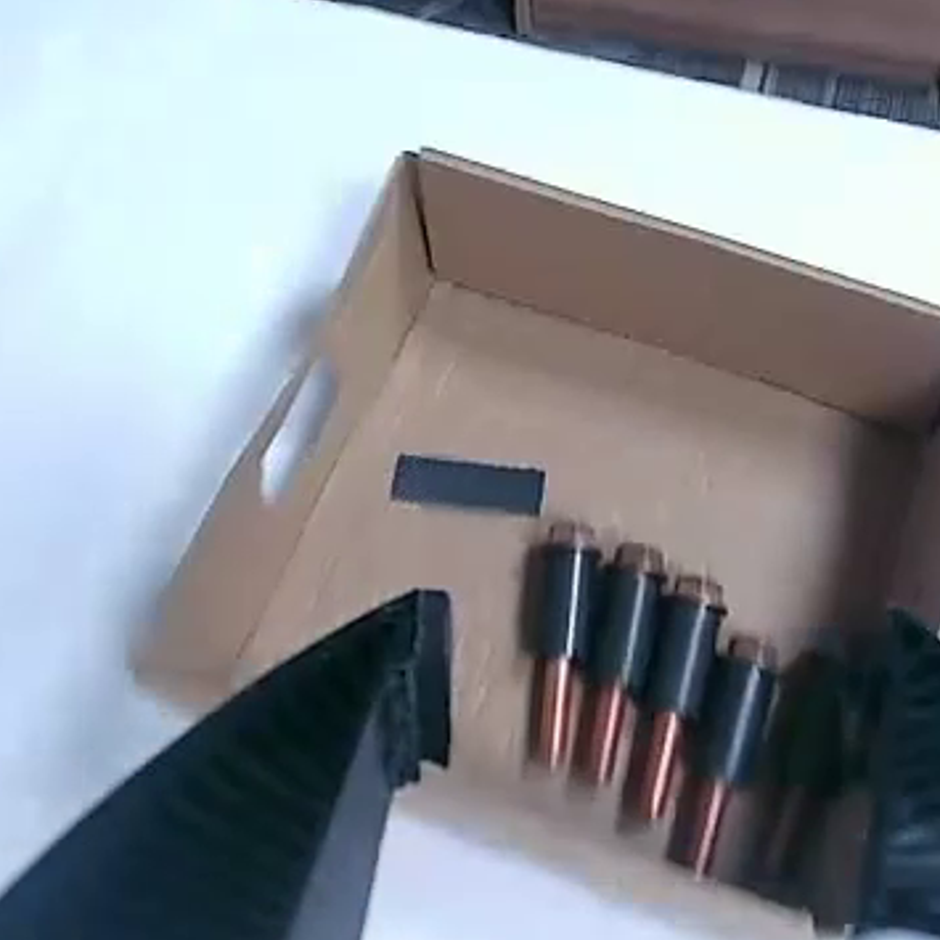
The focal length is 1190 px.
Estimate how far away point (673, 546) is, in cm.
38.0
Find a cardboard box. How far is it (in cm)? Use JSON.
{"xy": [692, 263], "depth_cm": 36.2}
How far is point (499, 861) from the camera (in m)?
0.34
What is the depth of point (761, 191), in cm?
43.2
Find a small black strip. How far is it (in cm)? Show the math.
Pixel: (470, 485)
Opposite edges: (394, 477), (544, 493)
Size in pixels = √((544 - 394)² + (493 - 477)²) = 151 px
Physical size ≈ 5.0 cm
Distance = focal length · physical size / size in pixels = 1190 · 5.0 / 151 = 39.4 cm
